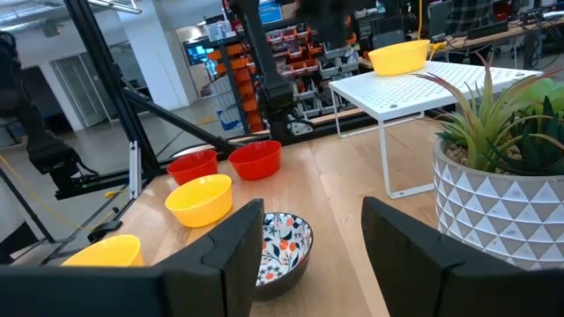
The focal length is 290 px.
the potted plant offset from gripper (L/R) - right: 16 cm
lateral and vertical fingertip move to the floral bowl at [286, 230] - left: 1 cm, down: 14 cm
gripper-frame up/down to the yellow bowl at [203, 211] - down: 18 cm
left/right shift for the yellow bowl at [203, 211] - left: 14 cm
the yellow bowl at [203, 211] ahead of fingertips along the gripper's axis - 31 cm
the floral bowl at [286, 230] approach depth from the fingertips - 20 cm
